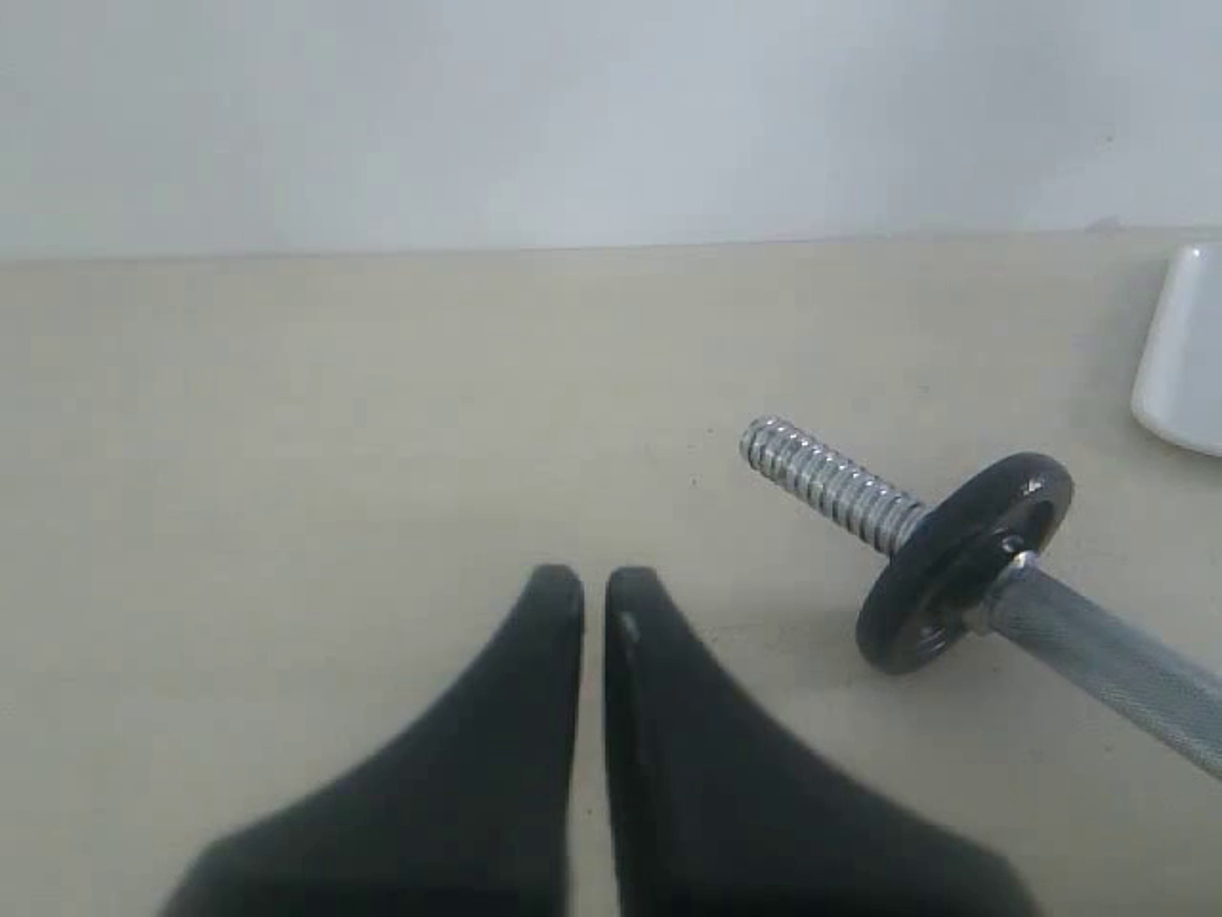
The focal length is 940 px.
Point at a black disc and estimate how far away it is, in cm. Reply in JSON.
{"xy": [1007, 511], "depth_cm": 30.3}
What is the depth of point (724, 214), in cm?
67.4
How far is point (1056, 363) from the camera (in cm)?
52.6
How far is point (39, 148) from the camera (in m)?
0.653
